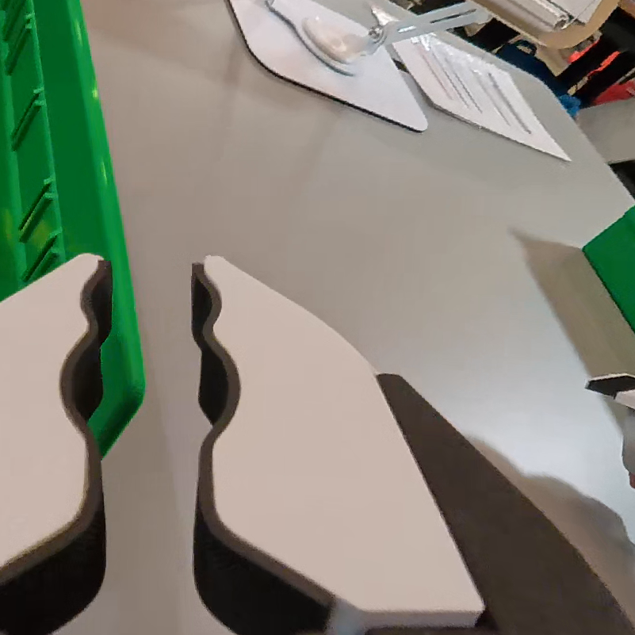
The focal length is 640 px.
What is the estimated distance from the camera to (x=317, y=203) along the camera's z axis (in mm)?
467

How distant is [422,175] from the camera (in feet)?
2.013

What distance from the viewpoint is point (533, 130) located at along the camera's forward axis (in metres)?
0.924

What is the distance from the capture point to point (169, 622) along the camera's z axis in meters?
0.229

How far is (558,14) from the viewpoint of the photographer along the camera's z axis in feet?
1.873

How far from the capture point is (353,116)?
1.956 ft

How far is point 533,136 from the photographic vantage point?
0.907 meters

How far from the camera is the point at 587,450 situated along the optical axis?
1.684ft
